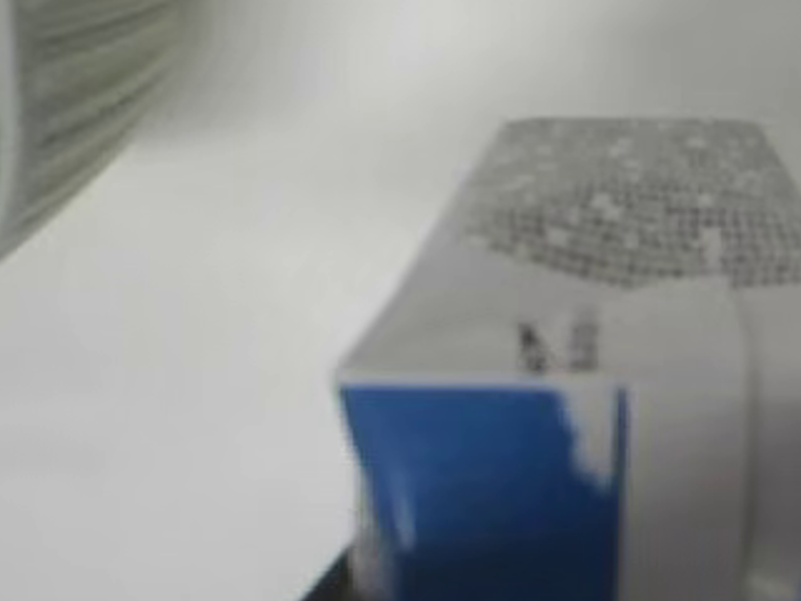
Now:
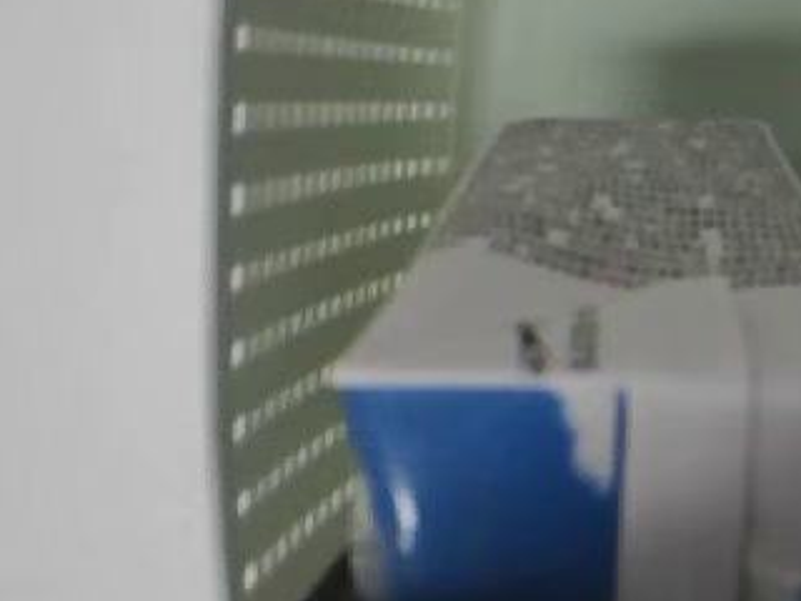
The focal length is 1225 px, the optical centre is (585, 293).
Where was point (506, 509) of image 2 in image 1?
moved
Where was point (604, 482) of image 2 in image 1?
moved
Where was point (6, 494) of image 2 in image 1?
out of view
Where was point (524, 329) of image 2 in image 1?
moved
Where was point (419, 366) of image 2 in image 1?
moved
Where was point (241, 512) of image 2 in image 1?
out of view
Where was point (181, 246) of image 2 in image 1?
out of view
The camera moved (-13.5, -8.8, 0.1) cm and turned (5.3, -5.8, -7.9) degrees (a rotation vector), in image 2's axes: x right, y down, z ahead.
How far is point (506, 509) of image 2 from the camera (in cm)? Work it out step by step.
Same point in image 1: it moved, so can't triangulate
Estimated depth ~ 7.8 cm
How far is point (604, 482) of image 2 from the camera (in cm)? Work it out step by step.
Same point in image 1: it moved, so can't triangulate
Estimated depth ~ 7.8 cm
